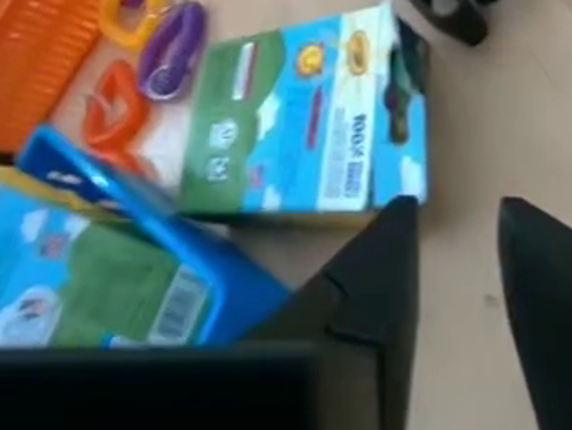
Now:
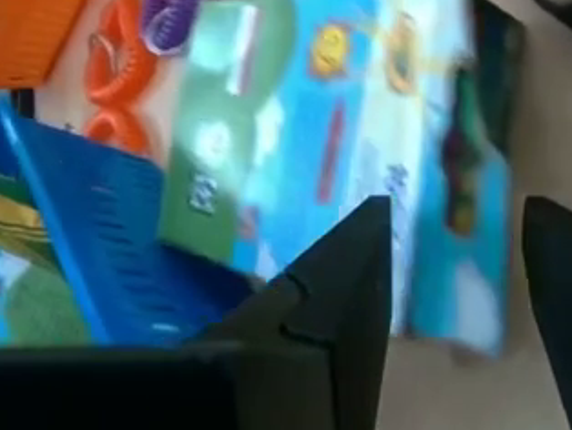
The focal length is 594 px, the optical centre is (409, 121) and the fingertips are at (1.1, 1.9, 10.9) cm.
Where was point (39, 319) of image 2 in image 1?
[93, 265]
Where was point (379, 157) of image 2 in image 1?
[346, 113]
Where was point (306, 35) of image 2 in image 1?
[292, 54]
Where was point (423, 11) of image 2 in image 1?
[370, 26]
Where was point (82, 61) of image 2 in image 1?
[78, 118]
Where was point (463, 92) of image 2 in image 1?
[396, 63]
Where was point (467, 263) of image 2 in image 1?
[405, 158]
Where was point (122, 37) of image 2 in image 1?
[120, 93]
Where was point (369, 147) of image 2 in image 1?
[339, 109]
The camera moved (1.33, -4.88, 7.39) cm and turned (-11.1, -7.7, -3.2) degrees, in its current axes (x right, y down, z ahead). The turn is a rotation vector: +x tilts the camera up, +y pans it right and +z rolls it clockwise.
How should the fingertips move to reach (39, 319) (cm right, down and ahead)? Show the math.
Match in image 1: (93, 265)
Lens distortion: small
With the camera's turn undone = (93, 265) rotated by (11.1, 7.7, 3.2) degrees = (192, 128)
Disparity in y = 128 - 319 = -191 px
Pixels from centre = 128 - 121 = 7 px
Depth = (focal length * move down - pixels from centre * move ahead) / disparity = (594 * (-4.88) - 7 * 7.39) / (-191) = (-2898.72 - 51.73) / (-191) = -2950.45 / (-191) = 15.4 cm
Right of the camera = (x - centre x) * depth / focal length = (39 - 409) * 15.4 / 594 = -9.6 cm
Down from the camera = (y - centre y) * depth / focal length = (319 - 121) * 15.4 / 594 = 5.1 cm
From the fingertips = (right, down, depth) - fingertips = (-9.6, 5.1, 15.4) - (1.1, 1.9, 10.9) = (-10.7, 3.2, 4.5) cm
Would closing now pinch that exact spot? no
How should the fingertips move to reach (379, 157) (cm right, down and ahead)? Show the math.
Match in image 1: (346, 113)
Lens distortion: small
With the camera's turn undone = (346, 113) rotated by (11.1, 7.7, 3.2) degrees = (430, -5)
Disparity in y = -5 - 157 = -162 px
Pixels from centre = -5 - 121 = -126 px
Depth = (focal length * move down - pixels from centre * move ahead) / disparity = (594 * (-4.88) - (-126) * 7.39) / (-162) = (-2898.72 - (-931.14)) / (-162) = -1967.58 / (-162) = 12.1 cm
Right of the camera = (x - centre x) * depth / focal length = (379 - 409) * 12.1 / 594 = -0.6 cm
Down from the camera = (y - centre y) * depth / focal length = (157 - 121) * 12.1 / 594 = 0.7 cm
From the fingertips = (right, down, depth) - fingertips = (-0.6, 0.7, 12.1) - (1.1, 1.9, 10.9) = (-1.7, -1.2, 1.2) cm
Would closing now pinch that exact spot? no
